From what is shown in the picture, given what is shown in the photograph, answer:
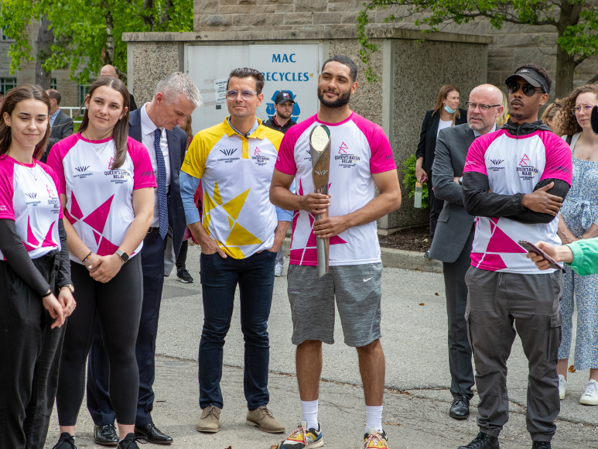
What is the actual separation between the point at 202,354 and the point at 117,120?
5.20 feet

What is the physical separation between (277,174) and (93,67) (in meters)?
14.7

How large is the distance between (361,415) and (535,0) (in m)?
7.64

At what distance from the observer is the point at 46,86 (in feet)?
99.7

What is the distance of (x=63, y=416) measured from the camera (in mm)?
3949

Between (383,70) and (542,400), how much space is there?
24.2 feet

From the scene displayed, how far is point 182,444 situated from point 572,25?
30.3 feet

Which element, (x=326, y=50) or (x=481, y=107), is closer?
(x=481, y=107)

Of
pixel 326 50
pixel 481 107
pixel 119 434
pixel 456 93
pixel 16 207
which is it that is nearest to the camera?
pixel 16 207

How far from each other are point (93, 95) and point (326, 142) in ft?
4.28

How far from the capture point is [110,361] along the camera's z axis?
156 inches

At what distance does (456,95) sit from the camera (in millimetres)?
9492

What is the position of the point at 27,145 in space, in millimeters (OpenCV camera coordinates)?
(-1312, -383, 3477)

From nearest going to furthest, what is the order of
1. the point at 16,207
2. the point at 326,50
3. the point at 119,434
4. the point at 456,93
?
the point at 16,207
the point at 119,434
the point at 456,93
the point at 326,50

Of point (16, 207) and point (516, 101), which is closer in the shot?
point (16, 207)

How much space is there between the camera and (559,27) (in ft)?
36.2

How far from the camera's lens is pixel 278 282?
8873 millimetres

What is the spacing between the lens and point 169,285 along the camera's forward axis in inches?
342

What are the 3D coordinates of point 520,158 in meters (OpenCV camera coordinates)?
(1.26, -0.38, 4.21)

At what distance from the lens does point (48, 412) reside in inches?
143

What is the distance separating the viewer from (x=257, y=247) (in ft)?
15.1

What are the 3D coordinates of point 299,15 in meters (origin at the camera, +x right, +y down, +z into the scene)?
(0.01, -3.92, 13.71)
